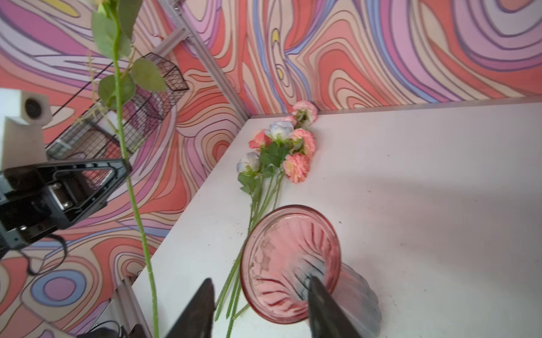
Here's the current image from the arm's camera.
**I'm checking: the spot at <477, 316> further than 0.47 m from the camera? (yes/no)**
No

